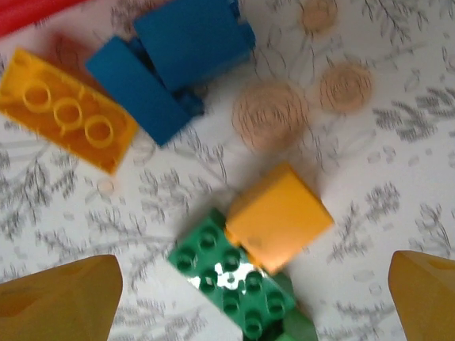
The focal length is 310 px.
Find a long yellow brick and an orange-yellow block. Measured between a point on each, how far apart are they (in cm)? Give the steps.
Long yellow brick: pixel (63, 107), depth: about 14.4 cm
Orange-yellow block: pixel (277, 214), depth: about 13.7 cm
Difference in the image plane: about 11.1 cm
Depth difference = 14.4 - 13.7 = 0.7 cm
Distance = sqrt(difference in the image plane^2 + depth difference^2) = sqrt(11.1^2 + 0.7^2) = 11.1 cm
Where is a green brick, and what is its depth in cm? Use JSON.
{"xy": [235, 282], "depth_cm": 15.4}
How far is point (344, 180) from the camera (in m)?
0.17
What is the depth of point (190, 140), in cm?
16.4
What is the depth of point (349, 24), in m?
0.15
